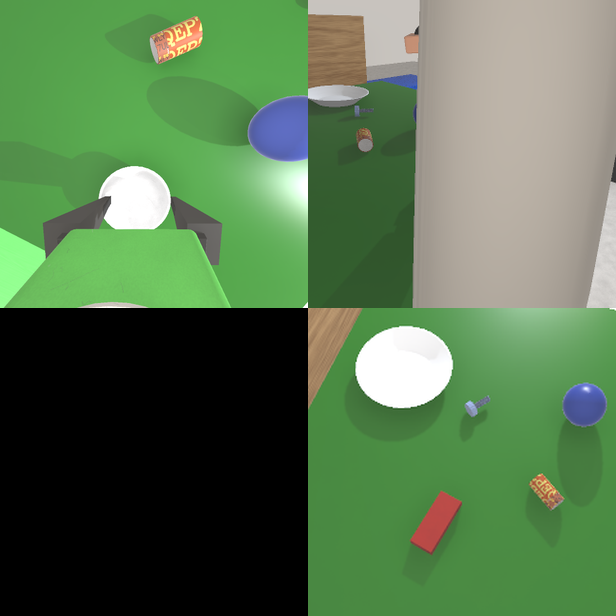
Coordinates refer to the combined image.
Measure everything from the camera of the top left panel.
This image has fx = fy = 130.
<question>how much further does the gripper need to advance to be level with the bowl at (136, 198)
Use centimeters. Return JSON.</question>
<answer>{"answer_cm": 2}</answer>
